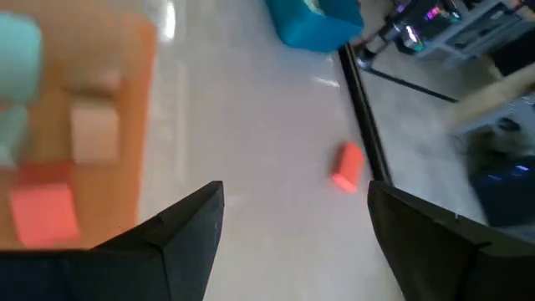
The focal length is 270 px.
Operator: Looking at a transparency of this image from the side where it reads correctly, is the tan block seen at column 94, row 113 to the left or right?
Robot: Left
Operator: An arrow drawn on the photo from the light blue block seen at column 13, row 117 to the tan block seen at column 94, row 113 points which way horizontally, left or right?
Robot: Right
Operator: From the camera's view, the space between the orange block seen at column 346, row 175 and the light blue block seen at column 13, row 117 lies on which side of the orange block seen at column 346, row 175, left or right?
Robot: Left
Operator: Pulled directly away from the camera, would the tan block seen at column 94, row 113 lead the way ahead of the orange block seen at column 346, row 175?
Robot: No
